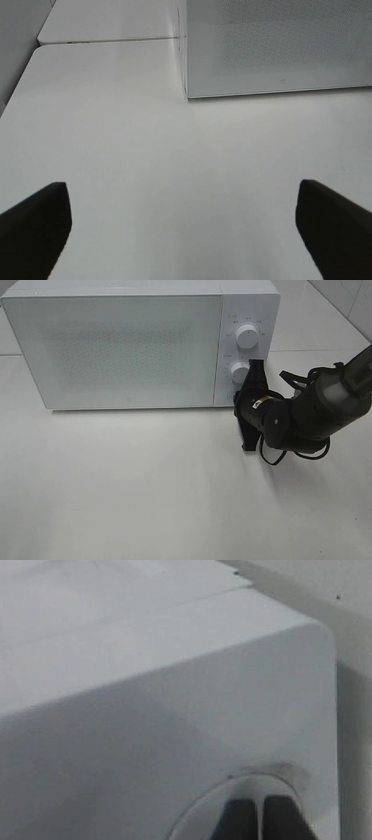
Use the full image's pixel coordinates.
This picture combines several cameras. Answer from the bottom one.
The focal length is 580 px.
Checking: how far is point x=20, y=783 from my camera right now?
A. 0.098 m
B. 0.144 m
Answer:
A
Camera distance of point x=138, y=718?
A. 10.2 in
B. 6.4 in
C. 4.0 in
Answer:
C
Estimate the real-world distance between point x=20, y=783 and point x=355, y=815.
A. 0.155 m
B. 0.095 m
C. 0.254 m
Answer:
B
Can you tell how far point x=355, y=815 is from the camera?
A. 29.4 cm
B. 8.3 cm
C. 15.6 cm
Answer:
C
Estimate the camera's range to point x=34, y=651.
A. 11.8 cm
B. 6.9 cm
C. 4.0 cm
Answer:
A
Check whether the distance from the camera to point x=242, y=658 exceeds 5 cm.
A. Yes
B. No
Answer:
A
